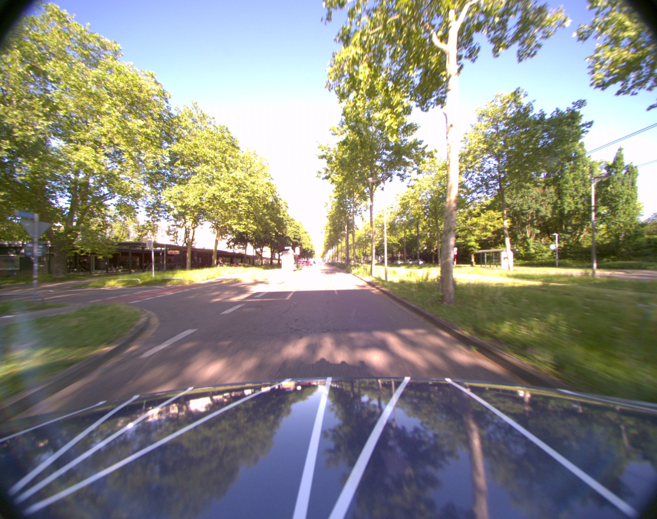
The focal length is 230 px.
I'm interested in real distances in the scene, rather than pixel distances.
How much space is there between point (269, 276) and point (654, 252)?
149 feet

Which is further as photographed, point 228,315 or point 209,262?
point 209,262

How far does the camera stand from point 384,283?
1238 centimetres

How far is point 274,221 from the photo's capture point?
35658mm

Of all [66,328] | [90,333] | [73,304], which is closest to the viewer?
[90,333]

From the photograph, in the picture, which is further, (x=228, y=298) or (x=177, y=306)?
(x=228, y=298)

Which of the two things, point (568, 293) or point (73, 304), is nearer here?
point (568, 293)

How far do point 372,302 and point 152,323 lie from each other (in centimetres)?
698

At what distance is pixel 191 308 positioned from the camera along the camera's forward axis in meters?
8.32

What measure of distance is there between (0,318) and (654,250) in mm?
52845

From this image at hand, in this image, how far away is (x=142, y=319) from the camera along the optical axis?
20.8 ft

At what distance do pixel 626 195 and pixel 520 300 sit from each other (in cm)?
3754

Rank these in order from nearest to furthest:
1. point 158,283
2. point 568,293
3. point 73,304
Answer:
1. point 568,293
2. point 73,304
3. point 158,283

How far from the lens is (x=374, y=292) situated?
11.2 meters

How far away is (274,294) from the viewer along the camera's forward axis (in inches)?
447

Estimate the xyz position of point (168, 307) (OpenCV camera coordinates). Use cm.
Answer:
(-609, 171, 871)

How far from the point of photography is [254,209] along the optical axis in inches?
1153

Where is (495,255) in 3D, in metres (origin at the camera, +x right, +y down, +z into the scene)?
(30.72, -1.31, 42.74)

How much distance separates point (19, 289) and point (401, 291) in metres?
26.0

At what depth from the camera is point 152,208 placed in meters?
27.1

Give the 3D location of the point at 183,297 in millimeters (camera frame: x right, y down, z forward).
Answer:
(-6940, 1694, 10927)

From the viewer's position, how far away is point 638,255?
91.5 feet

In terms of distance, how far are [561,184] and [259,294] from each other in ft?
159
